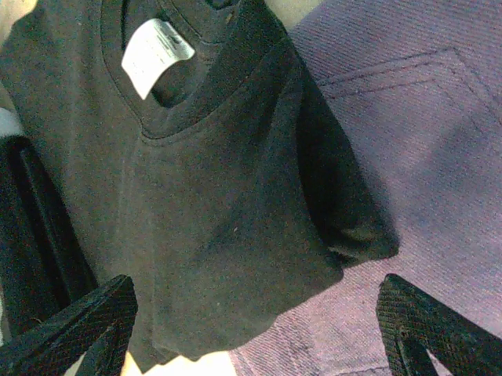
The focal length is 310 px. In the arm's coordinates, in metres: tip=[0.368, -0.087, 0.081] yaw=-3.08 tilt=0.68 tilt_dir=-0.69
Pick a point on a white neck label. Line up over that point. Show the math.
White neck label: at (155, 45)
Going straight down, the gripper lands at: (269, 281)
Error right in the image ≈ -0.095 m
Error up in the image ≈ 0.114 m
Image right, in the arm's axes = (cos(yaw), sin(yaw)) = (cos(-3.08), sin(-3.08)) = (-0.998, -0.062)
Image up, in the arm's axes = (-sin(yaw), cos(yaw)) = (0.062, -0.998)
Move = error right × image right + error up × image up = -0.095 × (-0.998, -0.062) + 0.114 × (0.062, -0.998) = (0.102, -0.108) m
Goal = tip + move = (0.368, -0.087) + (0.102, -0.108) = (0.470, -0.195) m
Distance to move = √(0.102² + (-0.108)²) = 0.149 m
Already lined up (within 0.02 m)? 0.149 ≥ 0.02, so no
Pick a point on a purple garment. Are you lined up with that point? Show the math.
Purple garment: at (423, 149)
Going straight down, the gripper lands at: (269, 281)
Error right in the image ≈ 0.044 m
Error up in the image ≈ 0.045 m
Image right, in the arm's axes = (cos(yaw), sin(yaw)) = (cos(-3.08), sin(-3.08)) = (-0.998, -0.062)
Image up, in the arm's axes = (-sin(yaw), cos(yaw)) = (0.062, -0.998)
Move = error right × image right + error up × image up = 0.044 × (-0.998, -0.062) + 0.045 × (0.062, -0.998) = (-0.041, -0.048) m
Goal = tip + move = (0.368, -0.087) + (-0.041, -0.048) = (0.327, -0.135) m
Distance to move = √((-0.041)² + (-0.048)²) = 0.063 m
Lined up (within 0.02 m)? 0.063 ≥ 0.02, so no
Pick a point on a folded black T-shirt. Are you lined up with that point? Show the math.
Folded black T-shirt: at (204, 196)
Going straight down, the gripper lands at: (269, 281)
Error right in the image ≈ -0.045 m
Error up in the image ≈ 0.027 m
Image right, in the arm's axes = (cos(yaw), sin(yaw)) = (cos(-3.08), sin(-3.08)) = (-0.998, -0.062)
Image up, in the arm's axes = (-sin(yaw), cos(yaw)) = (0.062, -0.998)
Move = error right × image right + error up × image up = -0.045 × (-0.998, -0.062) + 0.027 × (0.062, -0.998) = (0.047, -0.024) m
Goal = tip + move = (0.368, -0.087) + (0.047, -0.024) = (0.415, -0.111) m
Distance to move = √(0.047² + (-0.024)²) = 0.053 m
Lined up (within 0.02 m)? 0.053 ≥ 0.02, so no
